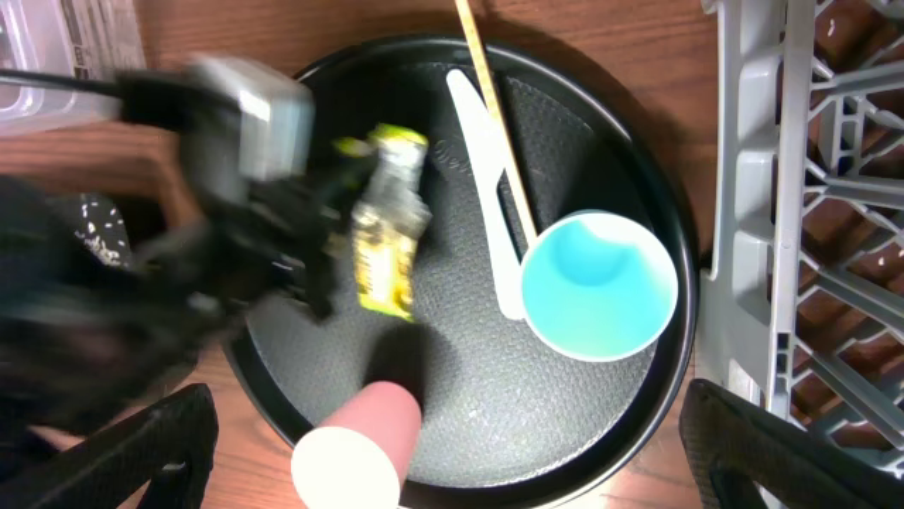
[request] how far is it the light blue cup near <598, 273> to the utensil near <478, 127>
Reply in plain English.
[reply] About 122 mm.
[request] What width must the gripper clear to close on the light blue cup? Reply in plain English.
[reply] Around 76 mm, I'd say.
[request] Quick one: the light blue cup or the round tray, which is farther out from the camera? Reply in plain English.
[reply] It's the round tray.
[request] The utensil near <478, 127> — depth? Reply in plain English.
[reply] Looks like 299 mm.
